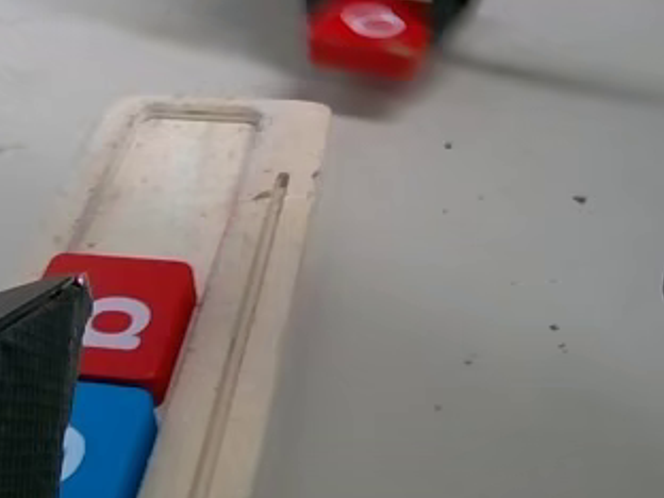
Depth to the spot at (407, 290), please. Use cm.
Roughly 17.9 cm.

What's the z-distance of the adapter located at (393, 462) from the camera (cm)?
There isn't an adapter in this view.

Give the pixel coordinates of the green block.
This image doesn't seem to have a green block in it.

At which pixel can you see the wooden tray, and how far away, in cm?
(243, 294), 17.5 cm

